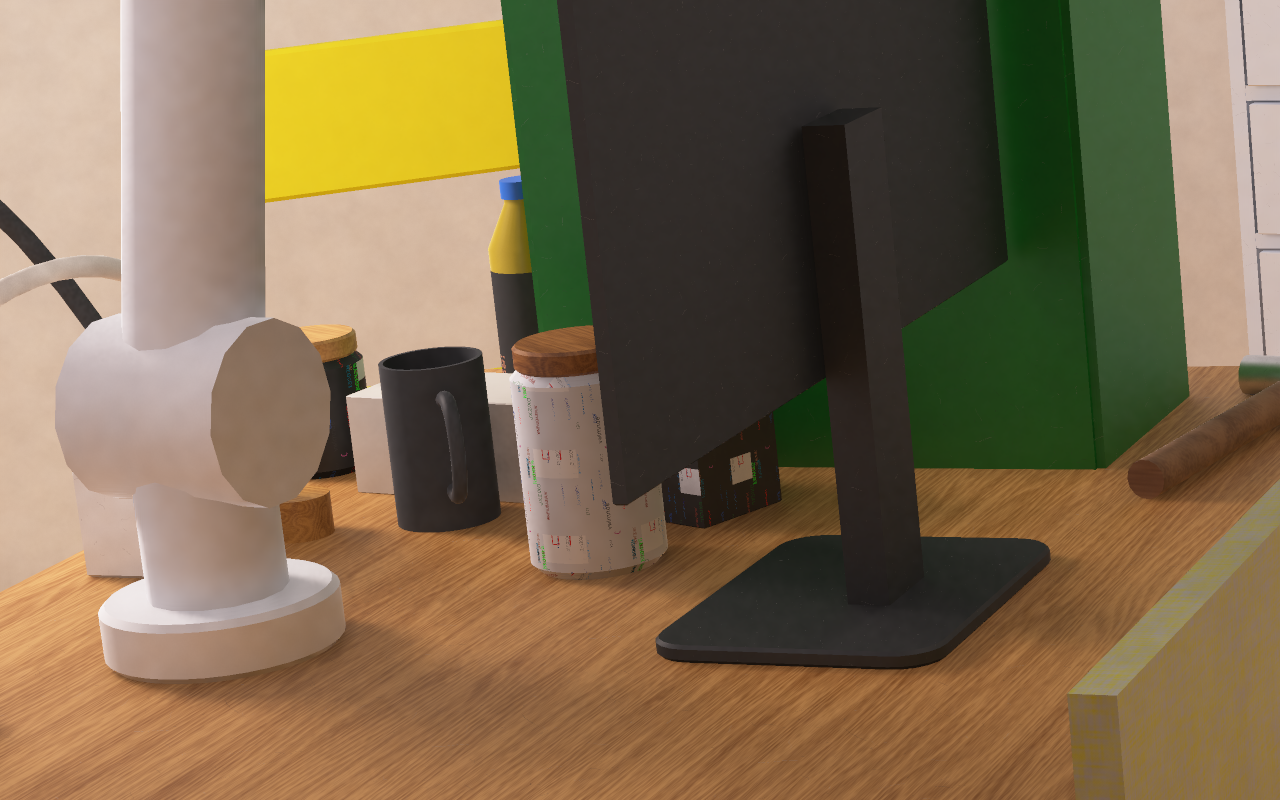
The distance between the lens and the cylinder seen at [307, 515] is 2.3 m.
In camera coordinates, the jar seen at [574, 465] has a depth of 2.1 m.
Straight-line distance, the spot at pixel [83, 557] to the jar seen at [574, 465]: 0.4 m.
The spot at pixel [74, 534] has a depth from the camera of 5.0 m.
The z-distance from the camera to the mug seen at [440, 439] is 2.2 m.
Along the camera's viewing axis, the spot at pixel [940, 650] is 1.9 m out.
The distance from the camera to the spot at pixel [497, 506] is 2.3 m.
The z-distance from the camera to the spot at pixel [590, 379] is 2.1 m.
